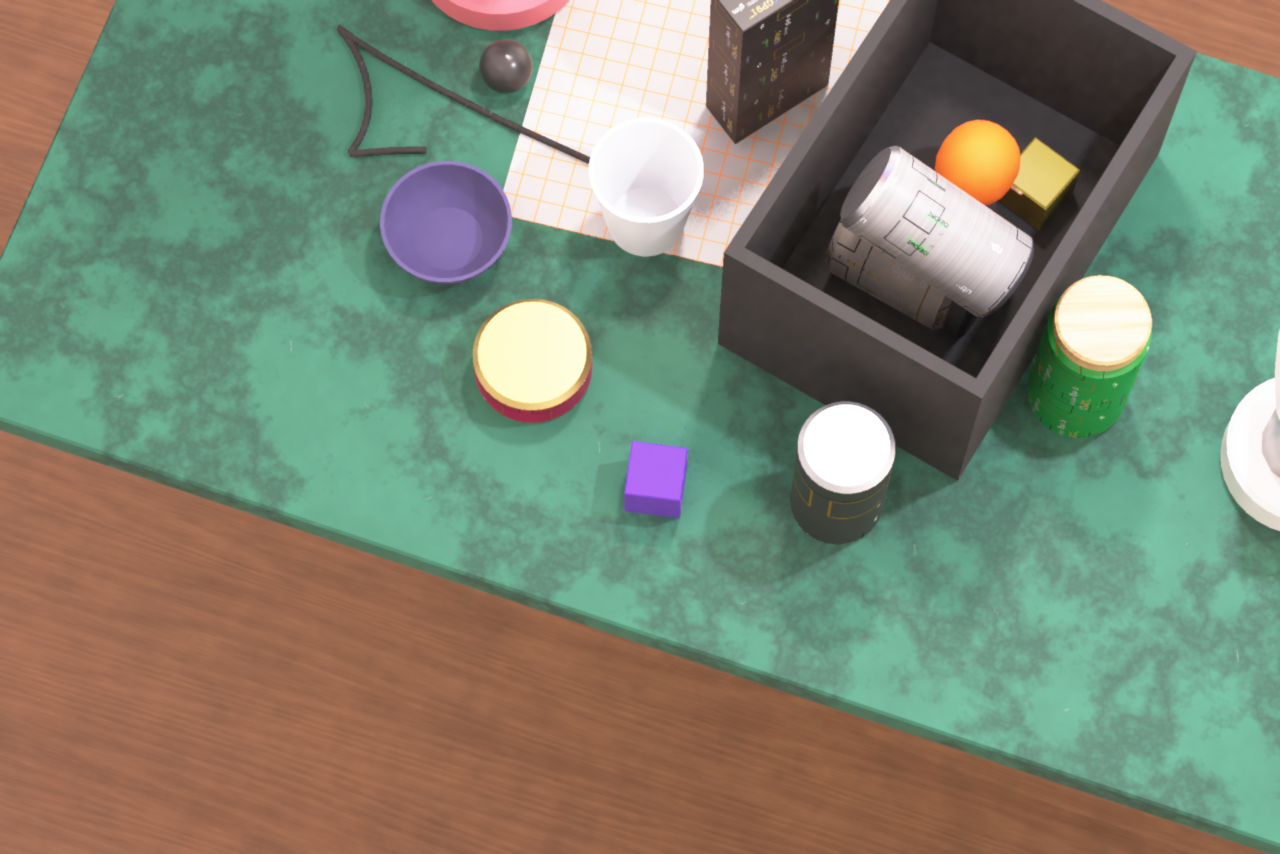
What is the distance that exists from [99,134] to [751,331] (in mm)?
516

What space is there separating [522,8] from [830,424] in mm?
429

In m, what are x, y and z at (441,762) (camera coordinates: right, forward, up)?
(-0.186, 2.956, -0.314)

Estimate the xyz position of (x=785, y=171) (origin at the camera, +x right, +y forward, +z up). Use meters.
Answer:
(0.099, 2.148, 0.174)

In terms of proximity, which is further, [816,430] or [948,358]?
[948,358]

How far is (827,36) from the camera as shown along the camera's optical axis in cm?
227.3

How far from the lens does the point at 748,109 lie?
2297 mm

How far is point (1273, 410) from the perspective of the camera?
7.330 feet

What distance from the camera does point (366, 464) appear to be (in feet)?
7.406

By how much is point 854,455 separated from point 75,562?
3.707ft

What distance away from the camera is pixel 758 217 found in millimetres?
2136

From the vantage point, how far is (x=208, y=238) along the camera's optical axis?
2316mm

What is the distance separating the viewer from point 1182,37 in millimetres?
3211

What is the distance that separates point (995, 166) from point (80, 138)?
0.677m

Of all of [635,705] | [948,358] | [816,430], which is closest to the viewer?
[816,430]

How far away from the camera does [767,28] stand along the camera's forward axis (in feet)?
7.185

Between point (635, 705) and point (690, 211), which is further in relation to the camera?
point (635, 705)
